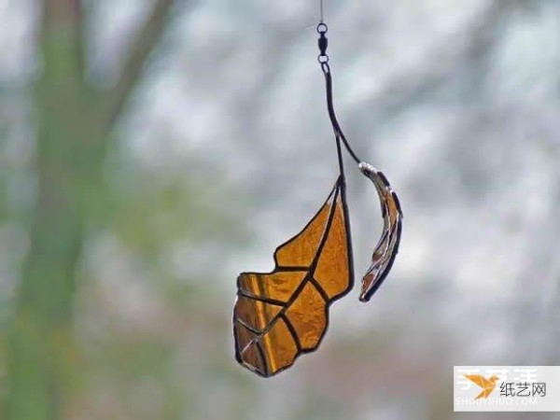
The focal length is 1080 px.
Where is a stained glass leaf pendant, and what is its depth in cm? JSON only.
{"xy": [312, 267], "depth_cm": 55.2}
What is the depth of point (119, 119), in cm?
74.9
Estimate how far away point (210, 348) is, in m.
0.733
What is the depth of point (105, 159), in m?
0.743
